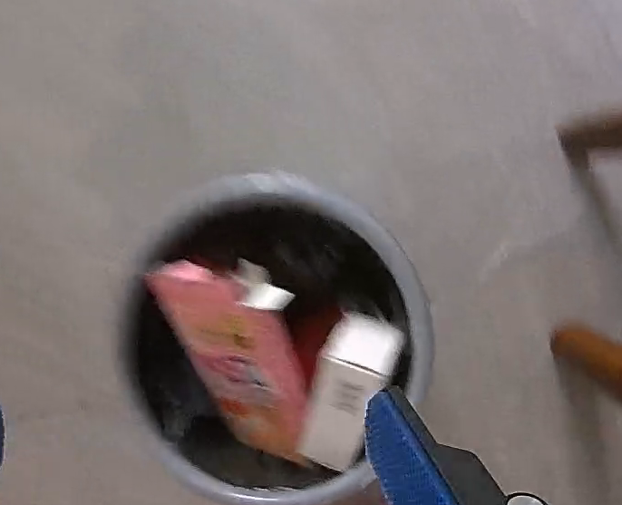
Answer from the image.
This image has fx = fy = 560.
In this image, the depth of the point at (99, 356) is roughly 653 millimetres.
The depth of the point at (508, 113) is 565 millimetres.
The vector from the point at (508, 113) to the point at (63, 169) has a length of 542 millimetres.
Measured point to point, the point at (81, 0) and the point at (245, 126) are 304 millimetres apart.
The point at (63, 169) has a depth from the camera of 657 millimetres.
